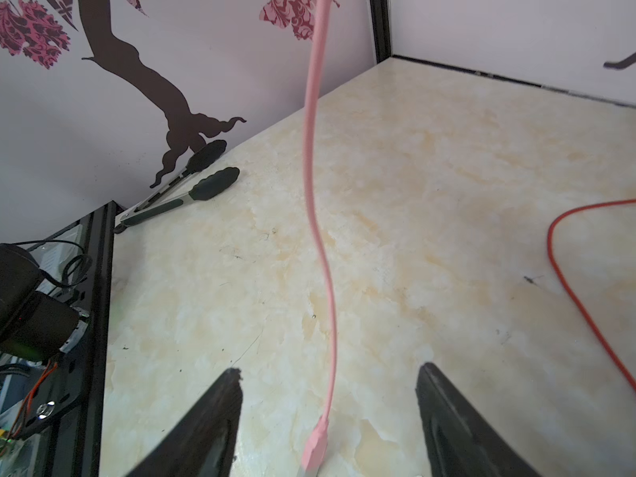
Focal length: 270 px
What is the depth value of the surface at (258, 175), in m?

0.484 meters

How far away does the surface at (491, 373) sit from the point where this was shot, in m?

0.209 meters

Of the surface at (22, 371) and the surface at (514, 383), which one is farther from the camera?

the surface at (22, 371)

Does the gap between the lens and the surface at (605, 182) exceed 0.68 meters?

no

